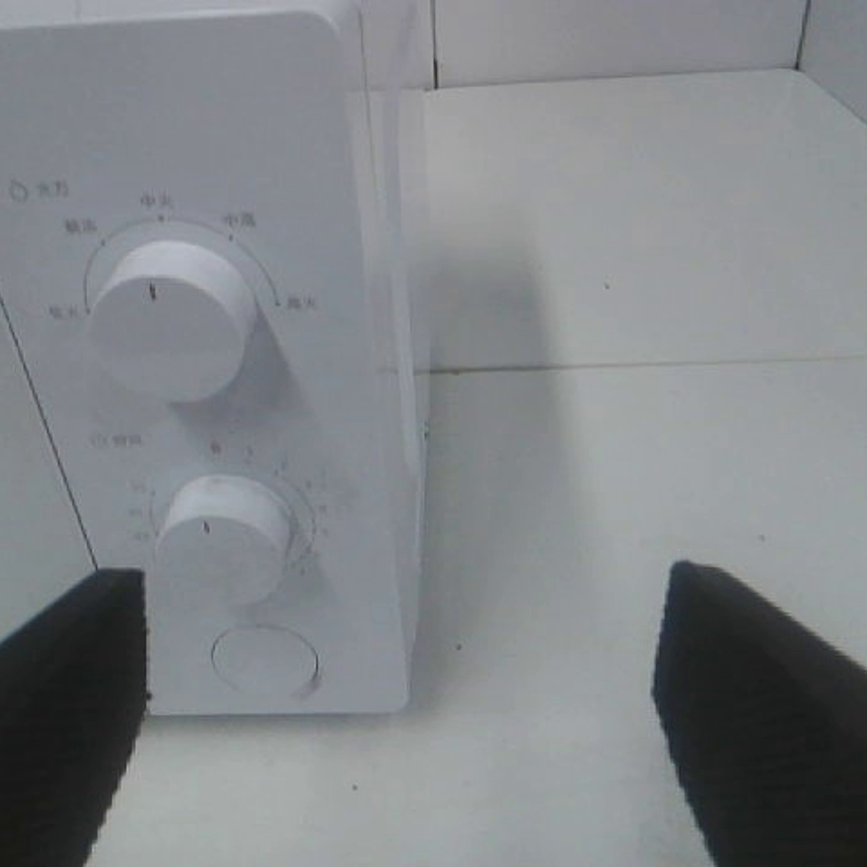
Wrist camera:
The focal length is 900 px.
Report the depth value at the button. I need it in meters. 0.302 m
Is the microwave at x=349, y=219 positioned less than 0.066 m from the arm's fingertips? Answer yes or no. No
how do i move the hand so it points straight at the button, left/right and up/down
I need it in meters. 0.042 m to the left and 0.118 m down
